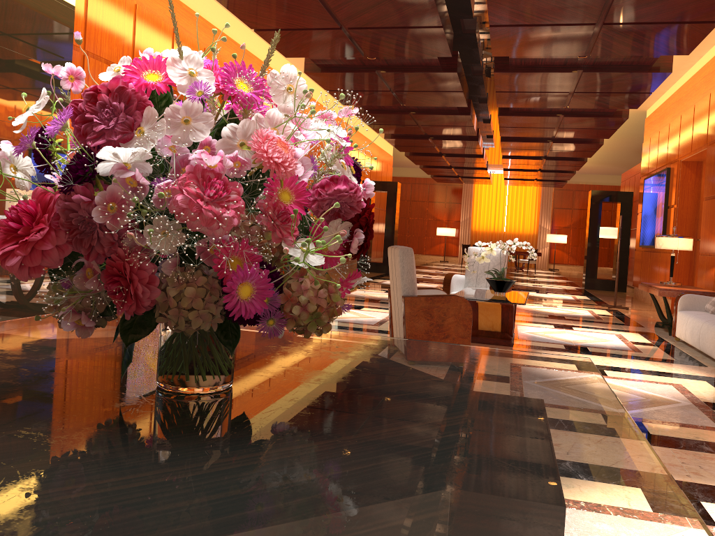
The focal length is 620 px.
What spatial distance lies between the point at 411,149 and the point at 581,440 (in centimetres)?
1511

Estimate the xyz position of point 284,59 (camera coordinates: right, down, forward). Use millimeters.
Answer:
(-1343, -3380, 11386)

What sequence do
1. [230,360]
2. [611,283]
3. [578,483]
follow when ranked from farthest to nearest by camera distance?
[611,283] → [230,360] → [578,483]

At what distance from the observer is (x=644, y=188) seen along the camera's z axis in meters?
13.0

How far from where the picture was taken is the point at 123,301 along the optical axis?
3.19ft

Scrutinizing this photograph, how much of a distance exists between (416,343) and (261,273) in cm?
94

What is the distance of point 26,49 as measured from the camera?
5330 millimetres

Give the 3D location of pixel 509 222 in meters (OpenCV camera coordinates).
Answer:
(6.68, -0.92, 27.21)

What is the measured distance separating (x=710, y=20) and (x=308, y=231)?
611 cm

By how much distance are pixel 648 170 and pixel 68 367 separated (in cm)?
1366

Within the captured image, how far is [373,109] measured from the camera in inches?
453

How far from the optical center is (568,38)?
6650mm

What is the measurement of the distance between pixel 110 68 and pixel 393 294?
14.6 feet

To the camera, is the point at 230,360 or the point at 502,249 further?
the point at 502,249

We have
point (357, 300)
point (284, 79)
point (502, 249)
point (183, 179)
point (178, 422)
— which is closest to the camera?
point (183, 179)

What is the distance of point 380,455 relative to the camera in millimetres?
863

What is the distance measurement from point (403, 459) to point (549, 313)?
925cm

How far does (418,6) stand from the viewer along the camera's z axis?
6.00 meters

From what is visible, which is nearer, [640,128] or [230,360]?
[230,360]

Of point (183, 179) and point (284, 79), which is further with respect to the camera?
point (284, 79)

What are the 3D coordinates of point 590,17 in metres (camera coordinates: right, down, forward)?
(2.26, -2.19, 6.01)

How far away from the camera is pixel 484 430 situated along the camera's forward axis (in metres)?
1.01

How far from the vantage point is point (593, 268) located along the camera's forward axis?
1551 centimetres
